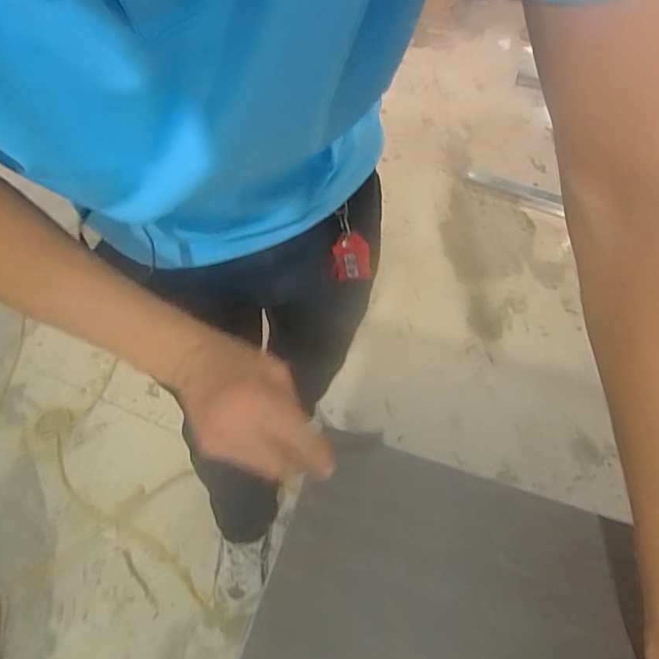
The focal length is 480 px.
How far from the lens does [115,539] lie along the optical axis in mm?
1174

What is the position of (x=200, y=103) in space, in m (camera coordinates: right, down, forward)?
(-0.072, -0.129, 0.260)

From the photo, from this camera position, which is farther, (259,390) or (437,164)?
(437,164)

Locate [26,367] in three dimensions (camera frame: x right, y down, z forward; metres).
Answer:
(-0.813, 0.082, 1.390)

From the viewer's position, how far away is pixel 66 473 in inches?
49.75

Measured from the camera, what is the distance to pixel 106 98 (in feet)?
0.820

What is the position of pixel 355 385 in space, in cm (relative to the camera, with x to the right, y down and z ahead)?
(7.4, 12.7, 128.4)

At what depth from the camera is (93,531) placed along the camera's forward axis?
119.0 cm

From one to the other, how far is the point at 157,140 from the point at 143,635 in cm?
108.6

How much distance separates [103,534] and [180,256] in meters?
0.889

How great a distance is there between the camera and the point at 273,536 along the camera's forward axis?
3.704 ft

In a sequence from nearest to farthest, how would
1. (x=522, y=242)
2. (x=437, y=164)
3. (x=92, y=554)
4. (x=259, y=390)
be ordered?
1. (x=259, y=390)
2. (x=92, y=554)
3. (x=522, y=242)
4. (x=437, y=164)

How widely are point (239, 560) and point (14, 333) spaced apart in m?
0.918

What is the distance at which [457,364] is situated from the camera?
132.8cm

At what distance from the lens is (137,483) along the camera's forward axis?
124.0 centimetres

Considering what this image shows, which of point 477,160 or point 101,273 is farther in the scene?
point 477,160

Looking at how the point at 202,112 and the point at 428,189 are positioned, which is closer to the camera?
the point at 202,112

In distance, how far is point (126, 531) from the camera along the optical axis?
46.62 inches

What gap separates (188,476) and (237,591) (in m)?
0.295

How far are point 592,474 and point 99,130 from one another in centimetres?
124.7

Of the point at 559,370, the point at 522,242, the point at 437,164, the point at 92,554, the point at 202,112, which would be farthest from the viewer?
the point at 437,164

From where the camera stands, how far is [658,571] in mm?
265

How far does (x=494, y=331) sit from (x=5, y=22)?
1310 mm
